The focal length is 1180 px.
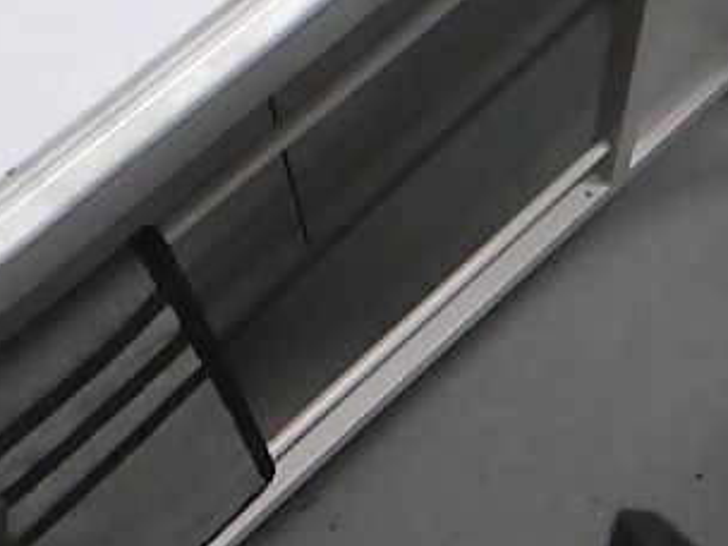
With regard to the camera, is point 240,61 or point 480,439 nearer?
point 240,61

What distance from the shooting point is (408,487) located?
3.639ft

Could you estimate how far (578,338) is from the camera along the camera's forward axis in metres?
1.16

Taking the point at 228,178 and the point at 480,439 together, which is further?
the point at 480,439

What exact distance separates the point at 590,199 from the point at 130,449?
390mm

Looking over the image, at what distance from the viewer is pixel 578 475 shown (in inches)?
43.40

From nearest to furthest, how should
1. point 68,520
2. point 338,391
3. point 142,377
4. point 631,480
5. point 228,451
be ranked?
1. point 142,377
2. point 68,520
3. point 228,451
4. point 338,391
5. point 631,480

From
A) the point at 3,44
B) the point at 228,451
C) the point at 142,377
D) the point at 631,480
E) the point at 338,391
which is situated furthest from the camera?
the point at 631,480

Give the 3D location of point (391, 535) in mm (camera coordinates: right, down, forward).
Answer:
(25, 240, 1090)

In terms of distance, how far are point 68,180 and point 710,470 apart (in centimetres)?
88.9

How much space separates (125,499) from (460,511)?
599 mm

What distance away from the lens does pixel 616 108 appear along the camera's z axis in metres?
0.71

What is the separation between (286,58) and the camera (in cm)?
36.4

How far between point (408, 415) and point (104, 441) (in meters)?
0.67

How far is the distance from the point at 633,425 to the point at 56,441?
29.83 inches

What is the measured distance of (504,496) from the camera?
1.10m

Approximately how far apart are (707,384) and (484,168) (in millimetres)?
313

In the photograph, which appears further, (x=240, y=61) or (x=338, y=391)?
(x=338, y=391)

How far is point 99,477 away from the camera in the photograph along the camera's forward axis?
0.51 m

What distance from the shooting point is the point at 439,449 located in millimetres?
1123

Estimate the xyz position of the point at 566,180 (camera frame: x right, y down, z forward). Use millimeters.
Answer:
(128, -58, 753)

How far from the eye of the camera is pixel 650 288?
1182mm

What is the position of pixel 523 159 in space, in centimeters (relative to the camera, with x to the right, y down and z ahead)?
(16.7, -12.0, 124.8)
